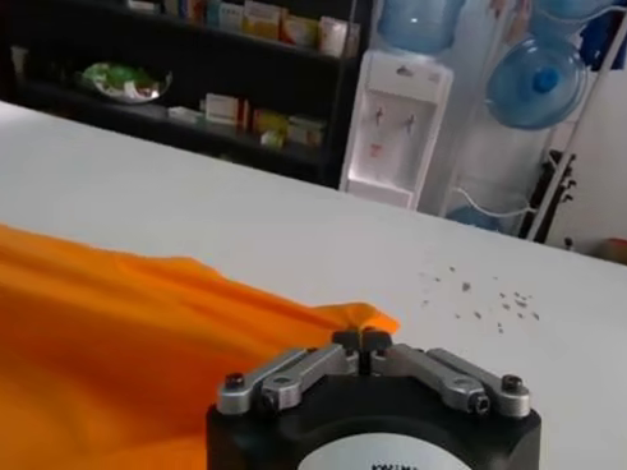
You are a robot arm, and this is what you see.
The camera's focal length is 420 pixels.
The surface at (383, 187) lies at roughly one hundred fifty-four centimetres from the camera.
The orange cloth at (118, 345) appears at a camera distance of twenty-seven centimetres.
Given the surface at (548, 21) and the surface at (58, 409), the farther one from the lens is the surface at (548, 21).
The distance between the lens and the surface at (1, 203) is forty-three centimetres.
Of the surface at (605, 275) and the surface at (14, 322), the shallower in depth is the surface at (14, 322).
The surface at (248, 222) appears at a camera distance of forty-seven centimetres.
The Euclidean distance from the orange cloth at (118, 345) to the surface at (248, 222) measures twenty-two centimetres.
